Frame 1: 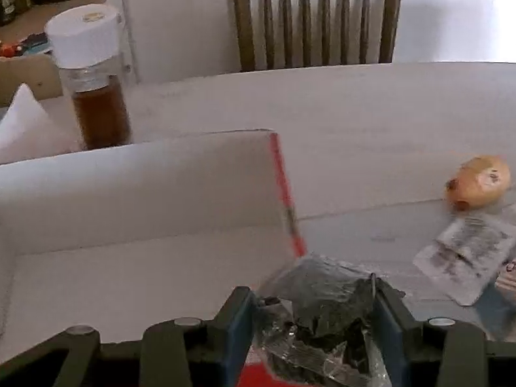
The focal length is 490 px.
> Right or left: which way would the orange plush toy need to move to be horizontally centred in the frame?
left
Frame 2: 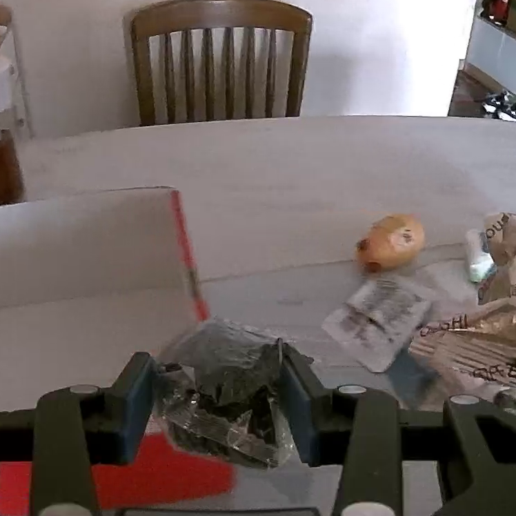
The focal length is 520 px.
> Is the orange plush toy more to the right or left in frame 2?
right
